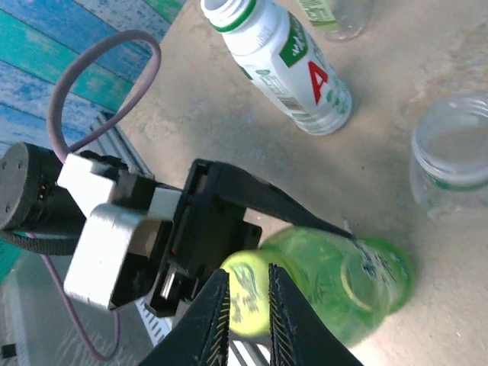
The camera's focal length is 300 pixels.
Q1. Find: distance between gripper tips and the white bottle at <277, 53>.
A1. 18.5 cm

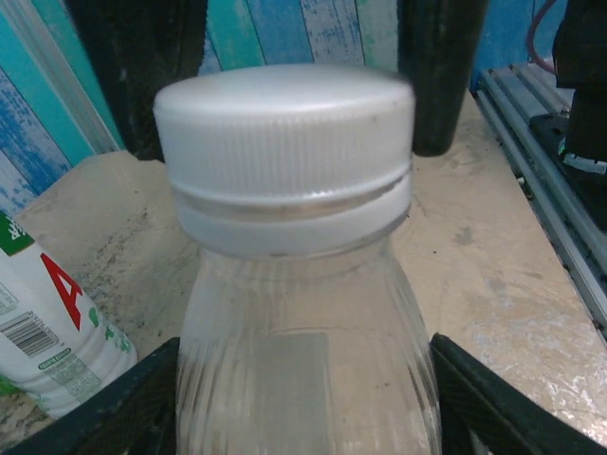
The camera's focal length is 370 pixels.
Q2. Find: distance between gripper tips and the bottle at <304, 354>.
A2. 3.6 cm

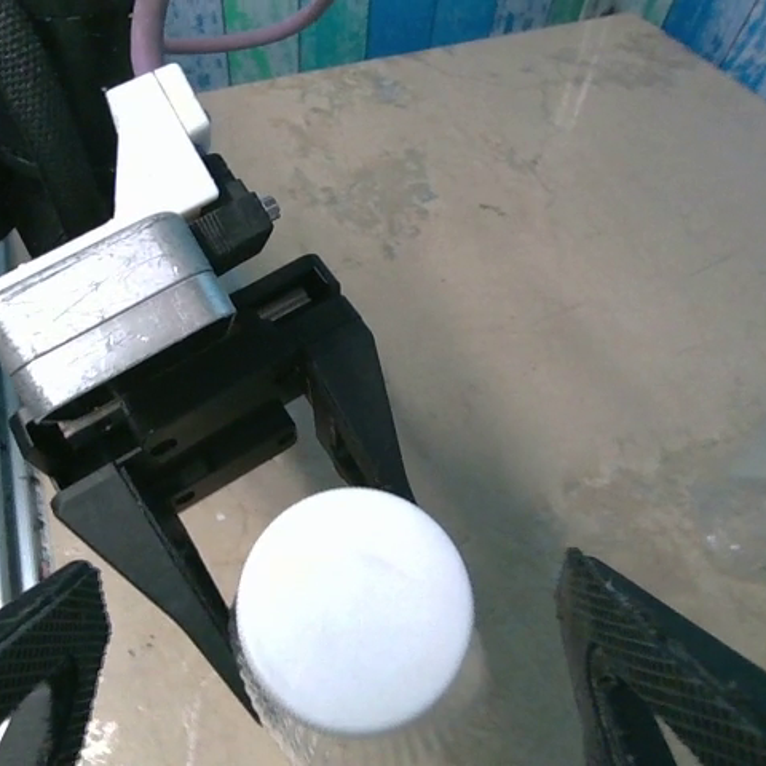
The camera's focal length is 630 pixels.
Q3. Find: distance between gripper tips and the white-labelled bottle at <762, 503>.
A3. 29.1 cm

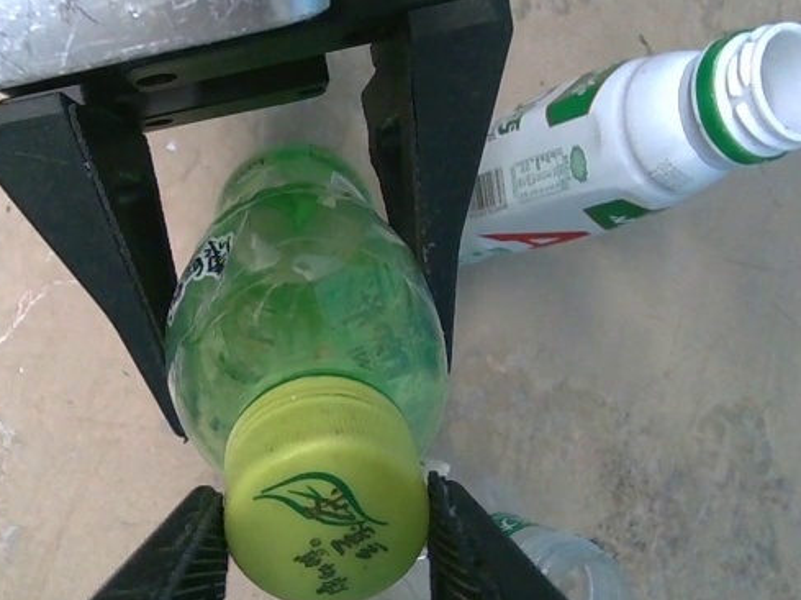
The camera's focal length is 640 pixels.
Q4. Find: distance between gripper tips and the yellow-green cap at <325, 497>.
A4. 0.6 cm

